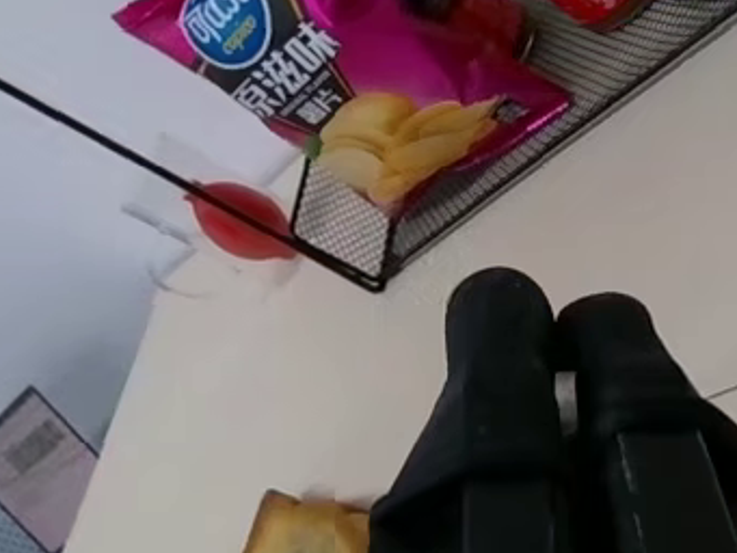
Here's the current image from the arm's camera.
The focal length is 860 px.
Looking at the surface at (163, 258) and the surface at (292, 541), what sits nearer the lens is the surface at (292, 541).
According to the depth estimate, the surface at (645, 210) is 32.9 cm from the camera.
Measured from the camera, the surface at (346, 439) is 44.8 cm away.
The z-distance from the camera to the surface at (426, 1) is 44.5 cm.
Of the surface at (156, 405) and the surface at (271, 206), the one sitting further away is the surface at (156, 405).
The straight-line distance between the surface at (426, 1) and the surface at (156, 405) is 45.7 cm.
